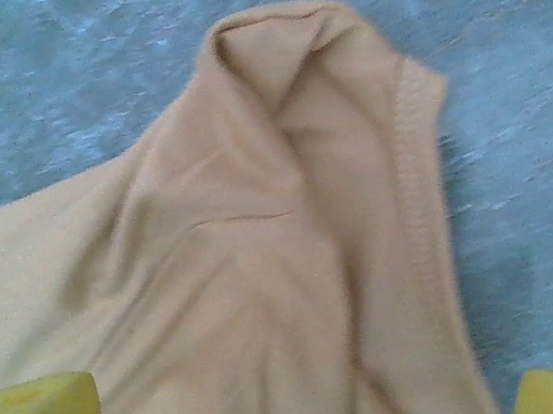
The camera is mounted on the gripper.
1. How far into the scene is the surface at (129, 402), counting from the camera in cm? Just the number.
17.9
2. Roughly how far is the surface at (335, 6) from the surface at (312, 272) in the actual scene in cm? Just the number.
8.4
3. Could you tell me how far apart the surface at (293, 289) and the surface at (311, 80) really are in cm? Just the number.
6.8
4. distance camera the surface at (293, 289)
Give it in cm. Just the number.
15.9
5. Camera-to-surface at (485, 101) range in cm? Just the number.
14.0
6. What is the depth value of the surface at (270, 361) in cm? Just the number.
16.3
